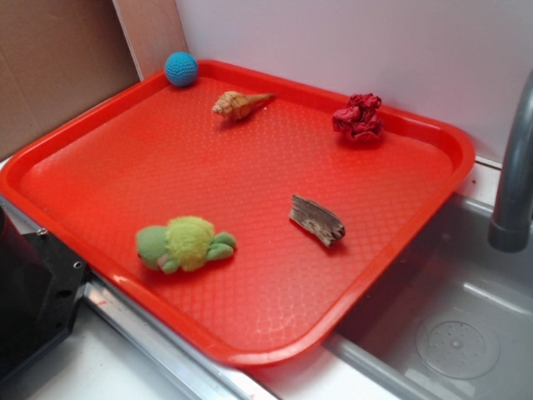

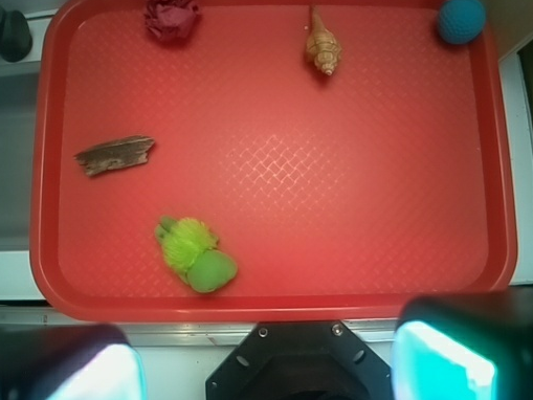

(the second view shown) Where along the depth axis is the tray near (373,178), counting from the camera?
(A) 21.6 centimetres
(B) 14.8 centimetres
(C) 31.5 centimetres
C
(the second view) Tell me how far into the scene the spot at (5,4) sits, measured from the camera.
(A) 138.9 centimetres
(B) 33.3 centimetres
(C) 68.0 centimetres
B
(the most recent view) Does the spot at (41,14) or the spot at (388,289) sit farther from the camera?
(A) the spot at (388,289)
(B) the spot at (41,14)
B
